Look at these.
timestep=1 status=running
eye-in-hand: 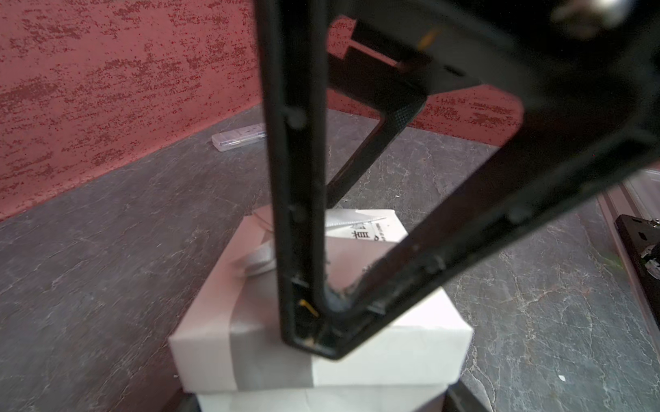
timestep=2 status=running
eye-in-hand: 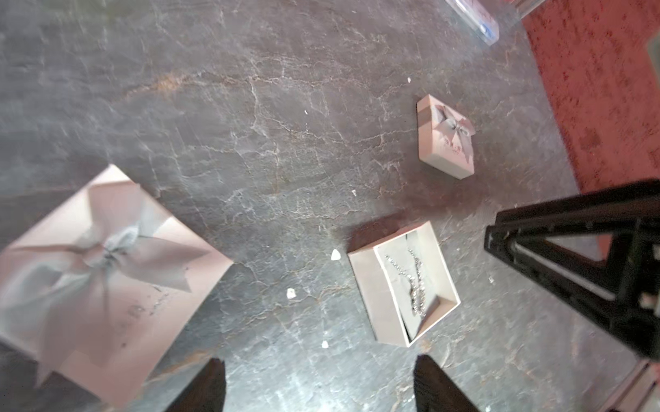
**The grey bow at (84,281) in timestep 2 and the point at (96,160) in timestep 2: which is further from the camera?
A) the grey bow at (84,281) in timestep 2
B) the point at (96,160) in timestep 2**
B

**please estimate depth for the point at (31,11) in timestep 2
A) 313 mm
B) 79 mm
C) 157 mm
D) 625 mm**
C

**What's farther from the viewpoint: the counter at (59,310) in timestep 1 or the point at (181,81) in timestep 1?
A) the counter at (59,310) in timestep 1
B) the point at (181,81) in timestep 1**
B

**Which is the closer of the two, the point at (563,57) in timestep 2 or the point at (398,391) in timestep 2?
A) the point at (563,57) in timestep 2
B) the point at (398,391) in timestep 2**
B

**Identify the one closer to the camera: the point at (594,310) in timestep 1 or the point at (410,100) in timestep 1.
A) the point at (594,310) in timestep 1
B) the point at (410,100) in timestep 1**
B

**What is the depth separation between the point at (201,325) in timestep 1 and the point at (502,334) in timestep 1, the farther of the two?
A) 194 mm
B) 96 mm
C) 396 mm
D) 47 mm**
A

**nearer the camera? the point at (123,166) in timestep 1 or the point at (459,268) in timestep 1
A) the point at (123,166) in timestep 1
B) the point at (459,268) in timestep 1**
B

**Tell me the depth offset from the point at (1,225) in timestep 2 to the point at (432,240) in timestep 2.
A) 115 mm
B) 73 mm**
A

